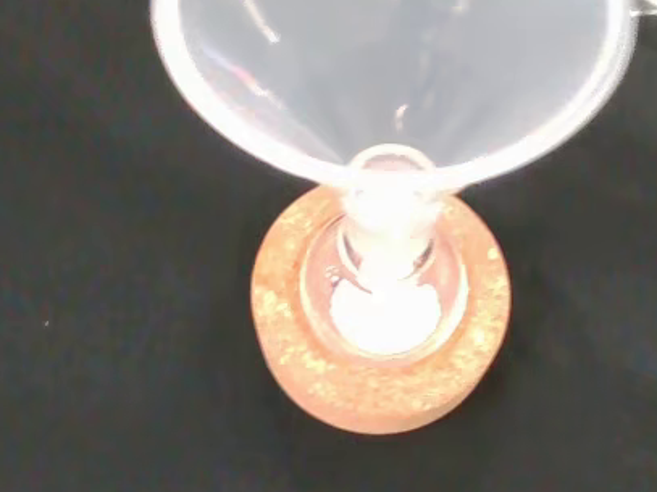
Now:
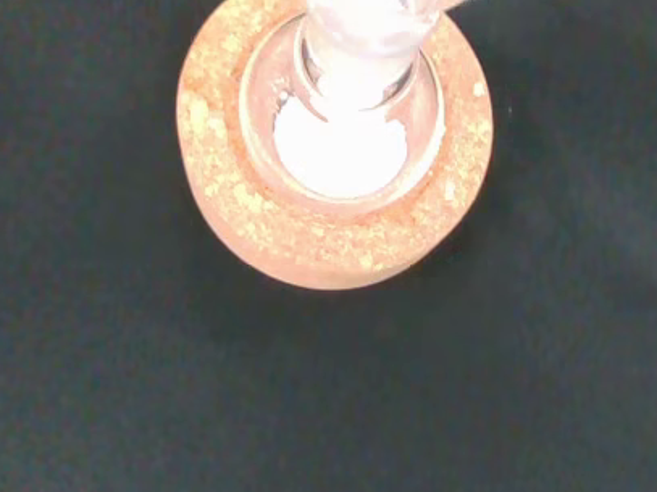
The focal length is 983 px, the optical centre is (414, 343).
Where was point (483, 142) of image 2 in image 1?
[502, 295]
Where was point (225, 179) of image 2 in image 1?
[294, 350]
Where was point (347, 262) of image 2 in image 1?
[401, 406]
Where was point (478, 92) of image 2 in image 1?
[492, 256]
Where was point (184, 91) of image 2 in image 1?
[256, 285]
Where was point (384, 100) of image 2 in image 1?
[415, 270]
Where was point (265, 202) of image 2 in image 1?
[328, 364]
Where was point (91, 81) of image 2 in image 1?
[180, 288]
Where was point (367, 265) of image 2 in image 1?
[417, 406]
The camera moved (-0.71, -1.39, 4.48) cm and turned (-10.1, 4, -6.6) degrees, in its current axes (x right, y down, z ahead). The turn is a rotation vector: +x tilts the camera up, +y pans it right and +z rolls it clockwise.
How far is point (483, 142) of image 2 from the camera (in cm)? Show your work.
Match in image 1: (502, 295)
Lens distortion: small
With the camera's turn undone = (502, 295) rotated by (10.1, -4, 6.6) degrees = (450, 126)
Parallax in x = 450 - 483 = -33 px
Pixels from centre = 450 - 414 = 36 px
Depth = (focal length * move right - pixels from centre * move ahead) / parallax = (983 * (-0.71) - 36 * 4.48) / (-33) = (-697.93 - 161.28) / (-33) = -859.21 / (-33) = 26.0 cm
